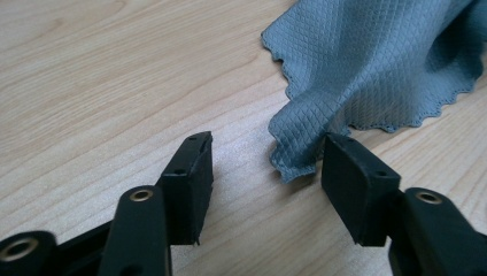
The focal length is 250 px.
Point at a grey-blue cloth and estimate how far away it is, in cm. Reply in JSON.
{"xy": [379, 56], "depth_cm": 10.6}
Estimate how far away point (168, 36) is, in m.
0.155
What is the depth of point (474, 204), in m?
0.104
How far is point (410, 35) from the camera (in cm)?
10.5
